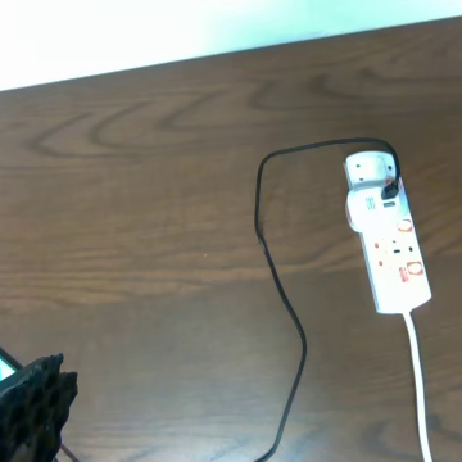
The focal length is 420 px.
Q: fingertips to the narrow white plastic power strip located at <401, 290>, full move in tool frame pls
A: Move the gripper 16.5 cm right, 19.8 cm down and 34.6 cm forward.
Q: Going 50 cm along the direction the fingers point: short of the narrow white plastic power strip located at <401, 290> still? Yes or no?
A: No.
